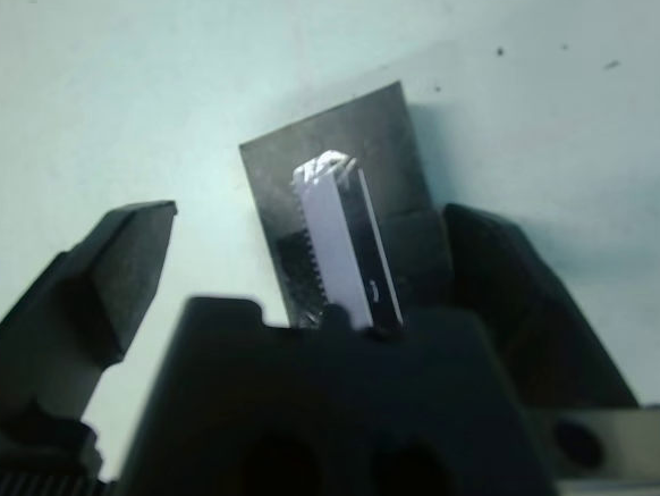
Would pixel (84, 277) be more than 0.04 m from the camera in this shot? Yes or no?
yes
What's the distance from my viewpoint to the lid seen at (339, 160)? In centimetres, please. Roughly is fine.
10
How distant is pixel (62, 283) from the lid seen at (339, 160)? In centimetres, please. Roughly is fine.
8
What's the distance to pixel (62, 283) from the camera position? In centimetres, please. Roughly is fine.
7
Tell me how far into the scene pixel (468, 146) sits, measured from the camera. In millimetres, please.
112
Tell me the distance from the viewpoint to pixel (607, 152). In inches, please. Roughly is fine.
4
